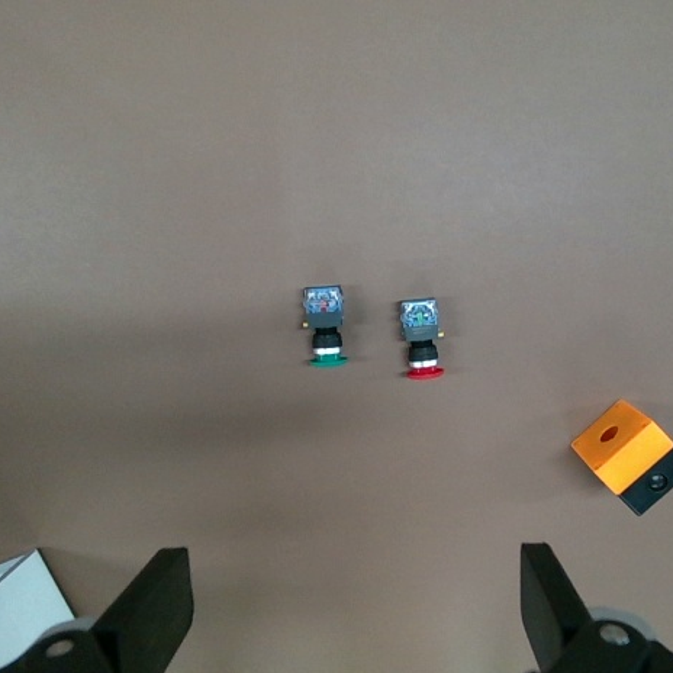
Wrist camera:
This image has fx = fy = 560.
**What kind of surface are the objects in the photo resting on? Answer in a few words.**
A plain, smooth grey-brown surface

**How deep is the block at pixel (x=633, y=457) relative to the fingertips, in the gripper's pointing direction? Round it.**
13 inches

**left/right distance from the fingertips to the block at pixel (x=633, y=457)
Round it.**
Right by 9 inches

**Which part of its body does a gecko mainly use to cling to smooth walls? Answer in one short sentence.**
A gecko clings to smooth walls with its toe pads.

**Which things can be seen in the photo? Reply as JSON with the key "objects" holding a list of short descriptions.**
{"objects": ["push-button-like part with a green end", "push-button-like part with a red end", "orange and black block-shaped object", "white object at the lower left edge", "two dark gripper fingers"]}

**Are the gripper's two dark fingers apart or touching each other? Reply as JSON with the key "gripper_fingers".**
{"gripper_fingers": "apart"}

